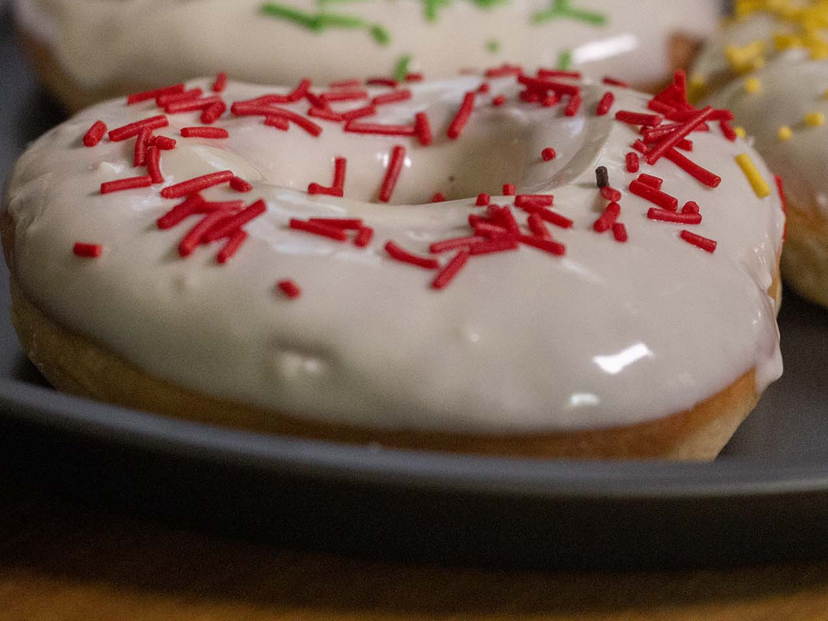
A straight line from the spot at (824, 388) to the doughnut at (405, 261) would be 6.0 cm long.
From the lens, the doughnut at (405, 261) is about 20.2 cm away.
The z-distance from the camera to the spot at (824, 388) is 23.4 cm.
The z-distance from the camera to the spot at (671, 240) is 21.3 cm.
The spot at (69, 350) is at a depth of 20.7 cm.
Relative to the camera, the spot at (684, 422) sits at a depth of 20.1 cm.
